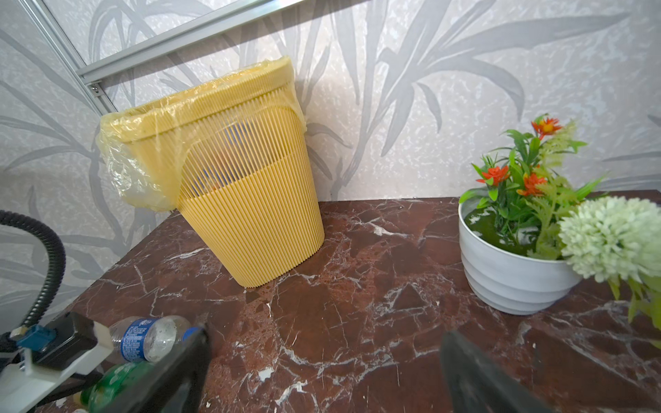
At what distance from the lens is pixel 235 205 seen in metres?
0.337

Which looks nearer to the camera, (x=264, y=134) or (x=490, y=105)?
(x=264, y=134)

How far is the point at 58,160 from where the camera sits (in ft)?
1.884

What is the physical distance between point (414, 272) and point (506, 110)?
30.5cm

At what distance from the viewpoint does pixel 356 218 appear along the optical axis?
1.674ft

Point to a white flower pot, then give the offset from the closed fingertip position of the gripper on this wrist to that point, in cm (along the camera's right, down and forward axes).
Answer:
(508, 279), offset (19.9, 2.0, 15.2)

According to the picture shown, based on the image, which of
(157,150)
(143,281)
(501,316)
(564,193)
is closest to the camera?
(564,193)

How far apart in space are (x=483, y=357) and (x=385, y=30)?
45.3 cm

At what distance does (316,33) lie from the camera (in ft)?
1.374

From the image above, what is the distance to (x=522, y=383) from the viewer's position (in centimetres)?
24.0

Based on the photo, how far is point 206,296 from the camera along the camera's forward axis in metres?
0.445

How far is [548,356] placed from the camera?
25.2 cm

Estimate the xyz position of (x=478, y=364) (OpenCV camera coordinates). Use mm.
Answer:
(48, 45, 72)

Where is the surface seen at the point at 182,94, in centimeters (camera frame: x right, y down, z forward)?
(-26.4, -20.2, 44.2)

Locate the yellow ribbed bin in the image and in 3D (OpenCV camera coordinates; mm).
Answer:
[243, 200], at (-114, -11, 338)

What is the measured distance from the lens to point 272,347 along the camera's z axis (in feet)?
1.099

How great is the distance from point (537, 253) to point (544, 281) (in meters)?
0.025

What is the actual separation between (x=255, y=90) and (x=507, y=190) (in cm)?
30.1

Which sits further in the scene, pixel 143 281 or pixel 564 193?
pixel 143 281
